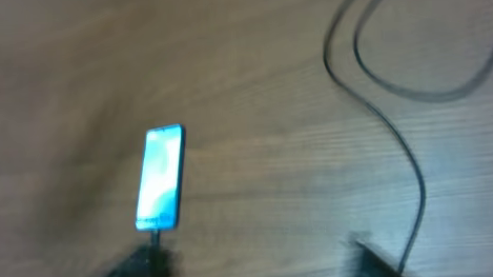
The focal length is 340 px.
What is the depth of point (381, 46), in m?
0.446
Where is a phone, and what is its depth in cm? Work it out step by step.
Position in the image: (164, 140)
Endpoints: (155, 229), (167, 126)
Apparent size = √((167 - 155)² + (229 - 126)²) = 104 px
True size ≈ 16.1 cm
Depth = focal length × true size / apparent size = 340 × 16.1 / 104 = 52.6 cm
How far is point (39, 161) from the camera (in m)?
0.684
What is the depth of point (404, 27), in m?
0.442
